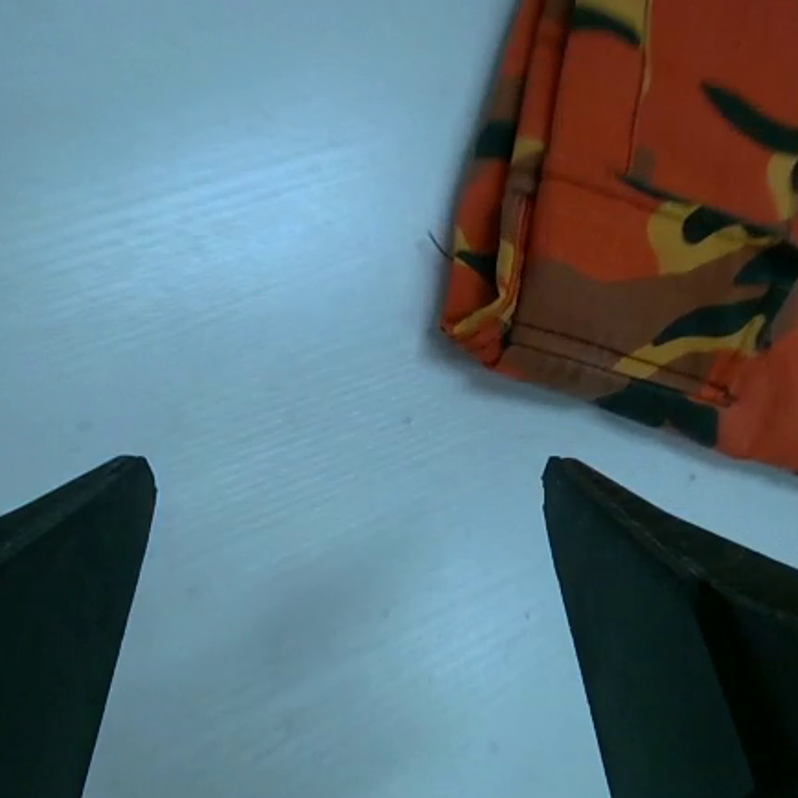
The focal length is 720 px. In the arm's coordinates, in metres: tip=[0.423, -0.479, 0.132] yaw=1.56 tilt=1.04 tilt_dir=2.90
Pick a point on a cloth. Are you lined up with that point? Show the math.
Cloth: pixel (706, 217)
Spot straight below the gripper: (262, 472)
Gap right in the image ≈ 0.140 m
Gap up in the image ≈ 0.084 m
Image right, in the arm's axes = (cos(yaw), sin(yaw)) = (cos(1.56), sin(1.56)) = (0.011, 1.000)
Image up, in the arm's axes = (-sin(yaw), cos(yaw)) = (-1.000, 0.011)
Move = gap right * image right + gap up * image up = 0.140 * (0.011, 1.000) + 0.084 * (-1.000, 0.011) = (-0.082, 0.141) m
Target = tip + move = (0.423, -0.479) + (-0.082, 0.141) = (0.341, -0.338) m
Length of the move = sqrt((-0.082)^2 + 0.141^2) = 0.163 m
Lined up (within 0.02 m)? 0.163 >= 0.02, so no
